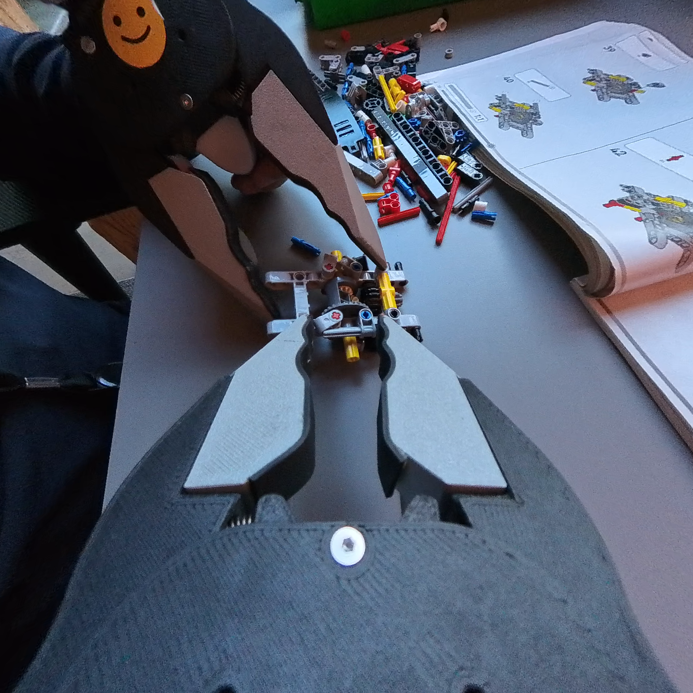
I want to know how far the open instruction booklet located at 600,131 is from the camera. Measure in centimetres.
Depth: 20.4 centimetres.
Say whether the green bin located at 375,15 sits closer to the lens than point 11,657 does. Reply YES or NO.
NO.
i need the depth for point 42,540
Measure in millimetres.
Around 162 millimetres.
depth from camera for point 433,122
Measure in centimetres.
Its depth is about 22.4 centimetres.
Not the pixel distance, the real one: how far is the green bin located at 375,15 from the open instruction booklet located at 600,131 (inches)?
About 11.5 inches apart.
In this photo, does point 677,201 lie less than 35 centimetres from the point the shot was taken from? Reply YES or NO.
YES.
